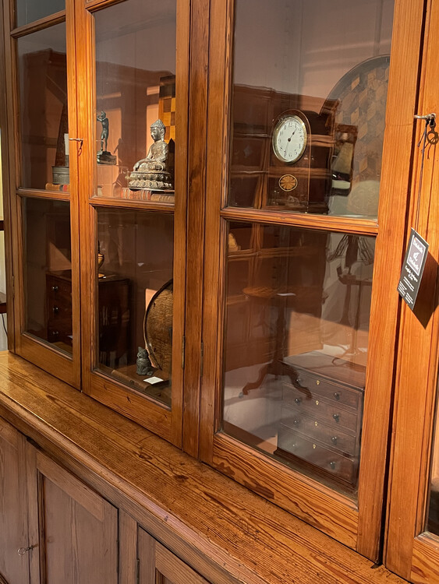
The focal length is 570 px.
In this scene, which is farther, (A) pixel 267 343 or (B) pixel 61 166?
(B) pixel 61 166

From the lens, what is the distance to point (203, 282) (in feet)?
3.88

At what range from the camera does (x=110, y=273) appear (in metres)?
1.50

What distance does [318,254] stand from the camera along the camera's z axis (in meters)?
0.99

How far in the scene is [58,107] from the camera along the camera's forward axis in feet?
5.28

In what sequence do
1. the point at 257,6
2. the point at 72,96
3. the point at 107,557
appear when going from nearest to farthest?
the point at 257,6 → the point at 107,557 → the point at 72,96

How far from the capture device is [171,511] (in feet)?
3.55

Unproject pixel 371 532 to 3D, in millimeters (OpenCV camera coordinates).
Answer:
(243, 385, 911)

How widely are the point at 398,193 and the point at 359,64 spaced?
231 mm

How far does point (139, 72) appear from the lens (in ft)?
4.47

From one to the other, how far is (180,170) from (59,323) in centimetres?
73

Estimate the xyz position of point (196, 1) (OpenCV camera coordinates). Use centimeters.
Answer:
(-4, -57, 112)

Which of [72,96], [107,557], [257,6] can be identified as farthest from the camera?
[72,96]

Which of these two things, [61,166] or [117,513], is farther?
[61,166]

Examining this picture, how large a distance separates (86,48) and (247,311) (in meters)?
0.81

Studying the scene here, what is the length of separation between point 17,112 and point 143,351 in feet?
2.82

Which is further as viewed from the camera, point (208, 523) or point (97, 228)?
point (97, 228)

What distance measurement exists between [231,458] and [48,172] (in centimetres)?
100

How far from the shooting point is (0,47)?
69.0 inches

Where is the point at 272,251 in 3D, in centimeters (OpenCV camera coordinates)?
(10, -8, 107)

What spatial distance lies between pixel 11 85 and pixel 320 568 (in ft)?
5.09

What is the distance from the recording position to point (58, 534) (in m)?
1.44

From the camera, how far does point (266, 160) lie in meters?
1.06
